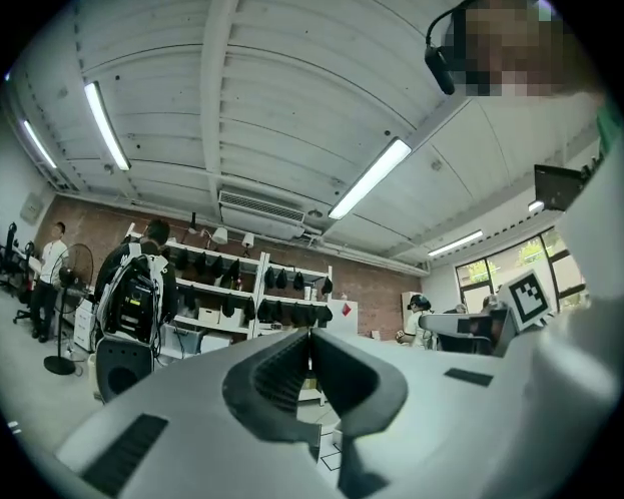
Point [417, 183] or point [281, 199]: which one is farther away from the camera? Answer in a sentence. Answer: Point [281, 199] is further away.
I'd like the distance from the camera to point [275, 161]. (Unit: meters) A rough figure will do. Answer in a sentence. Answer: Point [275, 161] sits about 1.8 meters away.
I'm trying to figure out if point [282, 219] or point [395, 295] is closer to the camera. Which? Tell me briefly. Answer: Should be point [282, 219].
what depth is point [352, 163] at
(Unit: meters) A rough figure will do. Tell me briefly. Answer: Roughly 1.7 meters.
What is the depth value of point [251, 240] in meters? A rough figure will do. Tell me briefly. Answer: About 2.1 meters.
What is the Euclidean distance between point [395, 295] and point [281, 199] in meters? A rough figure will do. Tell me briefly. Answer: approx 3.7 meters
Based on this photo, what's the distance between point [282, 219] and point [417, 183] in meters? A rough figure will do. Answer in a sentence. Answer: They're about 2.1 meters apart.
